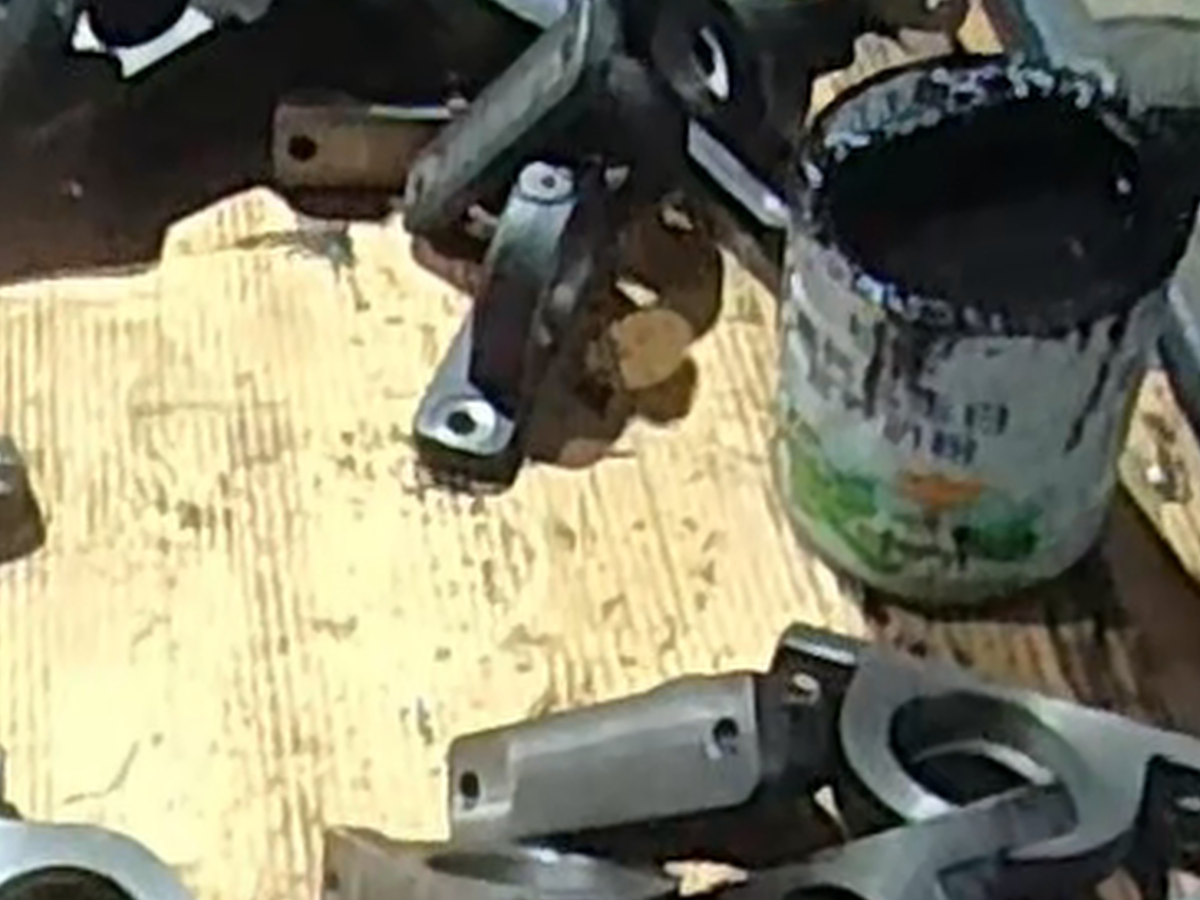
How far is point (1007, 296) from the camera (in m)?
0.667
